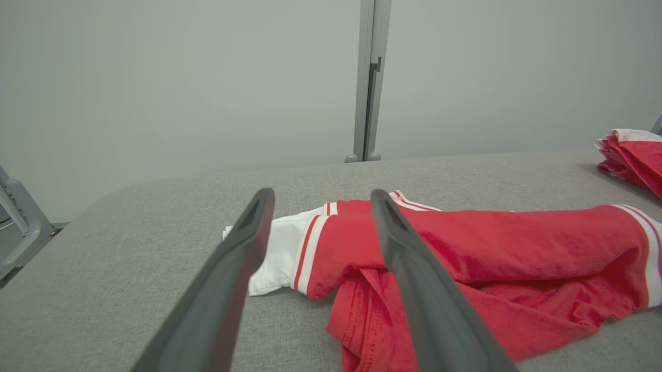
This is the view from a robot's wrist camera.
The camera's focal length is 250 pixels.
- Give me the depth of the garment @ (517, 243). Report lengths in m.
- Looks like 0.206 m.
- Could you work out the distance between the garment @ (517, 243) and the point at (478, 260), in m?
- Estimated: 0.042 m.
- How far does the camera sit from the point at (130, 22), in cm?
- Roughly 53.2 cm.
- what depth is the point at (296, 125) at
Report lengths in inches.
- 27.2 in or so.
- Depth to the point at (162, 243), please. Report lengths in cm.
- Somewhere near 28.5 cm.
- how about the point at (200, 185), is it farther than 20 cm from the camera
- Yes.
